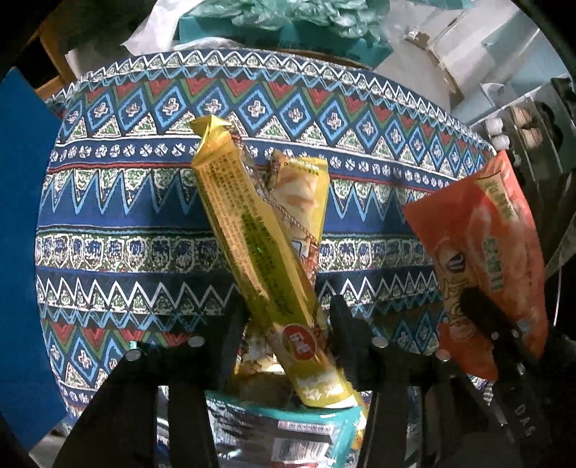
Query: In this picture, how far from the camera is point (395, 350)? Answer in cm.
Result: 7.0 centimetres
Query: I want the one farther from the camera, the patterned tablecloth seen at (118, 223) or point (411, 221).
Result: point (411, 221)
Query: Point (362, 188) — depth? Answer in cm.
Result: 18.7 centimetres
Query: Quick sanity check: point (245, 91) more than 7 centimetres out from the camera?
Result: yes
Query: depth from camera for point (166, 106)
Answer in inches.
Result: 5.4 inches
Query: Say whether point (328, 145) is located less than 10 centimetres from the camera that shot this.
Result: no
